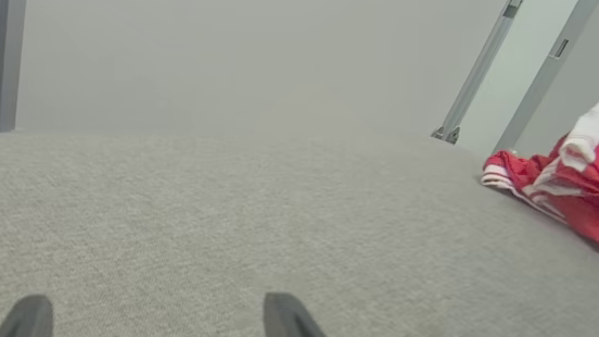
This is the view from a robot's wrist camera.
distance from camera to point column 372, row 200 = 31.4 centimetres
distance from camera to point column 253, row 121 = 80.7 centimetres
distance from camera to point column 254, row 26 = 72.5 centimetres
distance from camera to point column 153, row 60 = 63.4 centimetres
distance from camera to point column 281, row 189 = 28.9 centimetres
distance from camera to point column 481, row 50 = 119.3 centimetres
